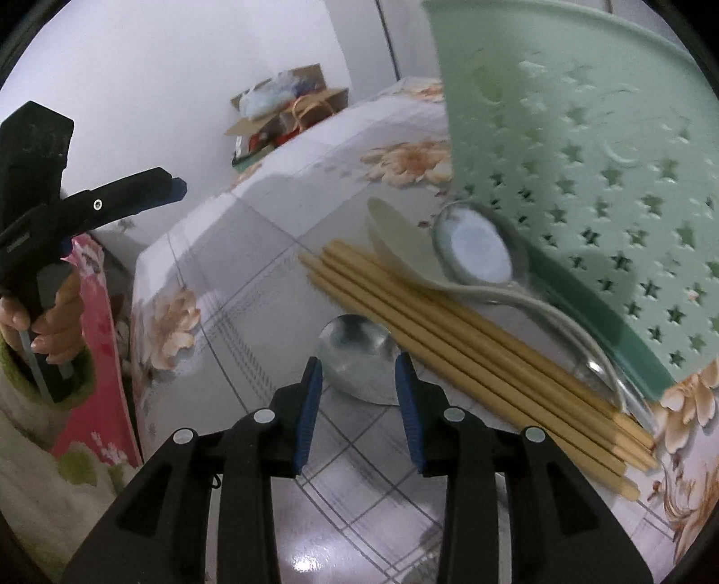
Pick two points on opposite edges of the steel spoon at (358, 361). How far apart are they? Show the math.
Real size ≈ 4.1 cm
Edge pixels: (357, 398), (360, 315)
Apparent size = √((360 - 357)² + (398 - 315)²) = 83 px
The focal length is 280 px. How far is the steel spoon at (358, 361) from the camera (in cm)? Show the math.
Distance from the camera = focal length · real size / apparent size = 280 · 4.1 / 83 = 13.8 cm
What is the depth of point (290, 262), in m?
0.195
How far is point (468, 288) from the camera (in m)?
0.124
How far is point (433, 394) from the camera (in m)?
0.088
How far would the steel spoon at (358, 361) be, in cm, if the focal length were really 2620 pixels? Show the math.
Distance from the camera = focal length · real size / apparent size = 2620 · 4.1 / 83 = 129.4 cm
